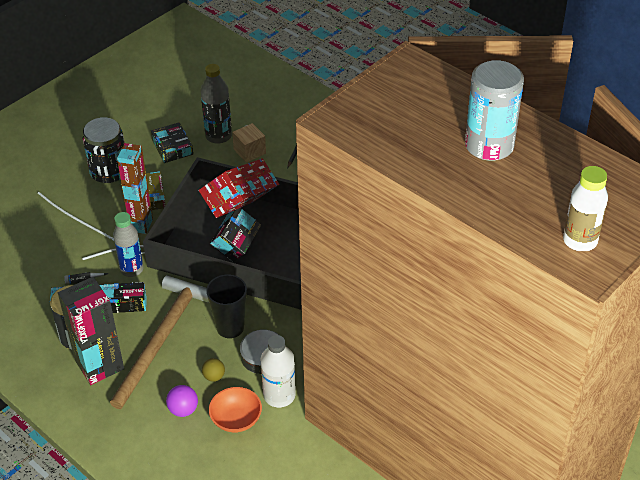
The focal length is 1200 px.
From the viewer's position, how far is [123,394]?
2176 millimetres

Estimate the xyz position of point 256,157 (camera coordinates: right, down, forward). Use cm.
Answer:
(-14.0, -18.1, 264.0)

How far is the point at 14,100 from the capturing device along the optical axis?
277.6cm

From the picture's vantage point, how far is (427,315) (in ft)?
5.565

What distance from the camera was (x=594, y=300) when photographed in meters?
1.428

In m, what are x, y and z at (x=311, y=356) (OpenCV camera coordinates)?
(-0.014, 0.195, 2.012)

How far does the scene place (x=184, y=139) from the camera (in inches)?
104.05

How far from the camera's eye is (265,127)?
8.894 ft

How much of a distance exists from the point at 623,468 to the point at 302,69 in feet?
8.522

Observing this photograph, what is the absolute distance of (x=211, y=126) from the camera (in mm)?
2641

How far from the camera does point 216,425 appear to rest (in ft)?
6.975

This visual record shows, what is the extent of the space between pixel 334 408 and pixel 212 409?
0.237 meters

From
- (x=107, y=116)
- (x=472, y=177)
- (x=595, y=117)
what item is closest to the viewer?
(x=472, y=177)

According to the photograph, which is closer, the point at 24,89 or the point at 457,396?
the point at 457,396

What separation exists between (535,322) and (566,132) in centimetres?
27.9

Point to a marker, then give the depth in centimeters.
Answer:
(81, 276), 238.4 centimeters

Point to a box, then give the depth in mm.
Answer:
(235, 234), 2395 mm

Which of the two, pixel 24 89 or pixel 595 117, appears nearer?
pixel 595 117

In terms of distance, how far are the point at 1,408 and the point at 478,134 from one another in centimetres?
215.2
